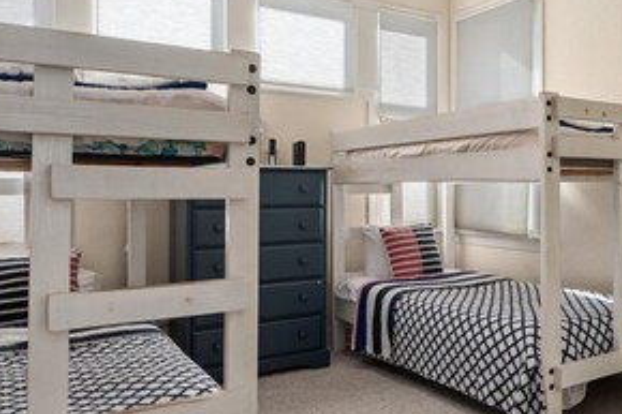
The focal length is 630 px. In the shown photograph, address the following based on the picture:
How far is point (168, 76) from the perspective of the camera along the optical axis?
1.58 metres

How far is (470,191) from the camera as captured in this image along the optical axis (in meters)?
4.27

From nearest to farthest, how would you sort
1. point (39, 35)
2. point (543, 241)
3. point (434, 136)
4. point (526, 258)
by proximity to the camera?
point (39, 35) → point (543, 241) → point (434, 136) → point (526, 258)

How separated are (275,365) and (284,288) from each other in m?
0.40

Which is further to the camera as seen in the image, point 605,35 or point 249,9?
point 249,9

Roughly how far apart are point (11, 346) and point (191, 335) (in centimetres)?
93

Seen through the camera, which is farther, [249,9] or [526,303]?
[249,9]

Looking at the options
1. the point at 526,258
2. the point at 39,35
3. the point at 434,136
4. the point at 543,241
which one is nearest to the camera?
the point at 39,35

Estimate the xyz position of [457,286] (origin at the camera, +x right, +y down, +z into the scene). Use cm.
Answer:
(84, 45, 346)

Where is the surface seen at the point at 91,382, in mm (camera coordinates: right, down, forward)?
(-595, 497, 1983)

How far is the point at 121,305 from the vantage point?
1.54m

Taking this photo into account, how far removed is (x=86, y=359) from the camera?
7.48 feet

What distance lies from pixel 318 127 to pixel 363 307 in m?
1.27

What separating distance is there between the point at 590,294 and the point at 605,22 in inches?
59.7

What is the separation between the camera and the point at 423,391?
9.95 ft

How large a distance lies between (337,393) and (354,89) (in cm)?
208

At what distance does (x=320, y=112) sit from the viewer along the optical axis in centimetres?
416

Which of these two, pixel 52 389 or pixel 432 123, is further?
pixel 432 123

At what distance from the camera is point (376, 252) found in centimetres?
385

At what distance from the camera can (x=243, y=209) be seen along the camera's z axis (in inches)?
64.4

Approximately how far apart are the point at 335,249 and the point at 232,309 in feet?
7.68

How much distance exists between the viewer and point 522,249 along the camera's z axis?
3.86 m

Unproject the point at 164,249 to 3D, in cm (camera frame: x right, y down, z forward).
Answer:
(-76, 23, 372)
